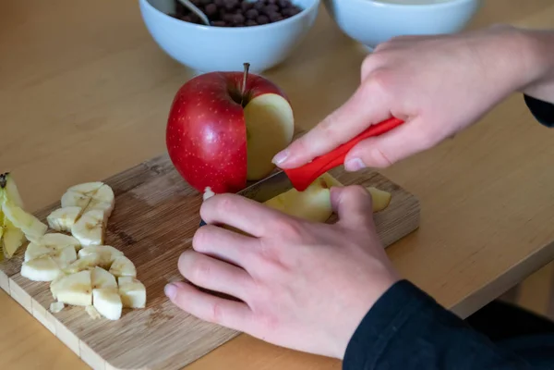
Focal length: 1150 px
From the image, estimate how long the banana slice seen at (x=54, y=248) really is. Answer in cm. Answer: I'd say 3.6 cm.
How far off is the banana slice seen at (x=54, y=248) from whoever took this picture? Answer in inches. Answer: Looks like 29.8 in.
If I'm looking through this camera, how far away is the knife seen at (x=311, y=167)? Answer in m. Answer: Somewhere near 0.779 m.
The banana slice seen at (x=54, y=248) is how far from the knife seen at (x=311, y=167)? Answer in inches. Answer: Roughly 7.1 in in a straight line.
